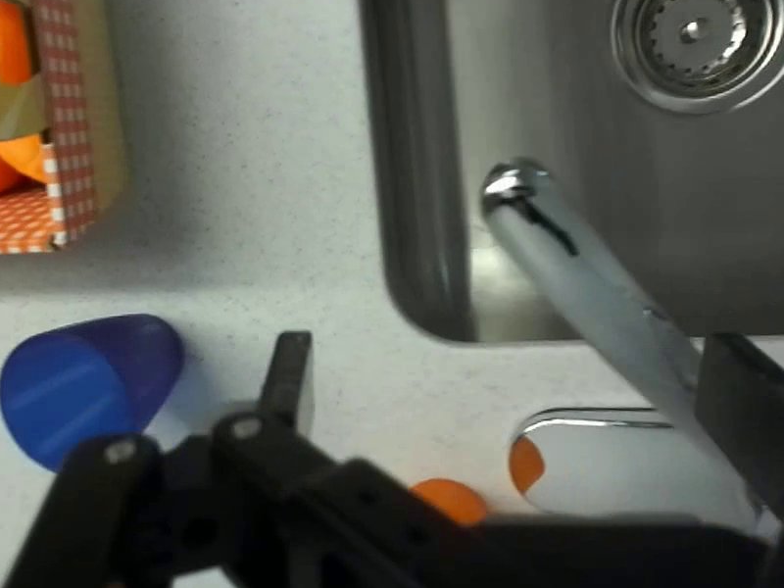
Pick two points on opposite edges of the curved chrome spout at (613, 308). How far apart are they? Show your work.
Actual span ≈ 2.4 cm
Edges: (582, 335), (640, 287)
Apparent span = sqrt((640 - 582)^2 + (335 - 287)^2) = 75 px
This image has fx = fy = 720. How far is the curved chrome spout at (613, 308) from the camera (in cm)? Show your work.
Depth = focal length * actual span / apparent span = 720 * 2.4 / 75 = 23.0 cm
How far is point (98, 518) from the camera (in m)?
0.09
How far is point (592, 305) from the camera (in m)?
0.23
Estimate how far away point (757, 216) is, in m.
0.47
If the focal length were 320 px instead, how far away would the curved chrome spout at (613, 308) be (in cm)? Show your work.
Depth = focal length * actual span / apparent span = 320 * 2.4 / 75 = 10.2 cm
